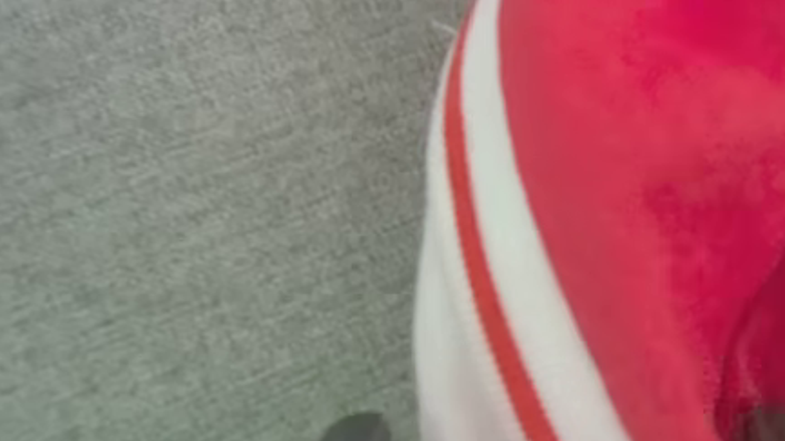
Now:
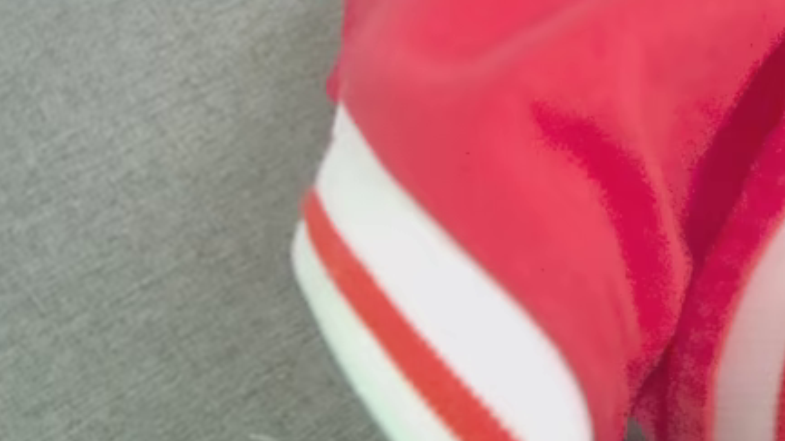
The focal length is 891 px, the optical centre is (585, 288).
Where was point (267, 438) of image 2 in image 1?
[451, 32]
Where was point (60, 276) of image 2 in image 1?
out of view
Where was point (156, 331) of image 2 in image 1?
out of view
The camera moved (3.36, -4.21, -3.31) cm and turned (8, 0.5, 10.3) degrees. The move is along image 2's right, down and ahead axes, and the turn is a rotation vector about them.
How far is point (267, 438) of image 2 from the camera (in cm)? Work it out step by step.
In image 1: (451, 32)
Lens distortion: small
Corrected for the turn = (451, 32) rotated by (-8, -0.5, -10.3) degrees = (415, 189)
Disparity in y = 189 - 438 = -249 px
Pixels from centre = 189 - 288 = -99 px
Depth = (focal length * move down - pixels from centre * move ahead) / disparity = (891 * (-4.21) - (-99) * (-3.31)) / (-249) = (-3751.11 - 327.69) / (-249) = -4078.8 / (-249) = 16.4 cm
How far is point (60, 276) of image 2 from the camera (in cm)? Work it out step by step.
In image 1: out of view, so can't triangulate
Depth by eye ≈ 16.8 cm
